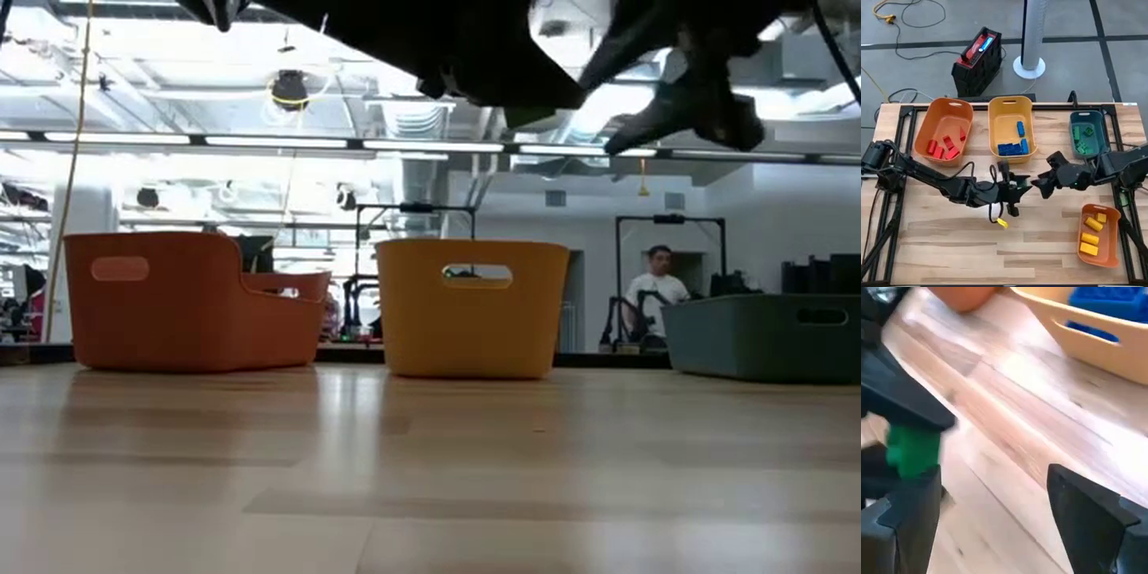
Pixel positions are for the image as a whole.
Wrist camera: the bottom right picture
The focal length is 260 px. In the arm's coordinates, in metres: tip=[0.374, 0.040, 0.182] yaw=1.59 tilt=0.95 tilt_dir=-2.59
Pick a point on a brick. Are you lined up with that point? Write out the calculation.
Brick: at (913, 454)
Where the gripper would land if it went straight down: (1092, 516)
Gap right in the image ~ -0.034 m
Gap up in the image ~ 0.013 m
Image right, in the arm's axes = (cos(yaw), sin(yaw)) = (cos(1.59), sin(1.59)) = (-0.019, 1.000)
Image up, in the arm's axes = (-sin(yaw), cos(yaw)) = (-1.000, -0.019)
Move = gap right * image right + gap up * image up = -0.034 * (-0.019, 1.000) + 0.013 * (-1.000, -0.019) = (-0.012, -0.034) m
New position = tip + move = (0.374, 0.040) + (-0.012, -0.034) = (0.362, 0.006) m
Length of the move = sqrt((-0.012)**2 + (-0.034)**2) = 0.036 m
Lined up (within 0.02 m)? 0.036 >= 0.02, so no
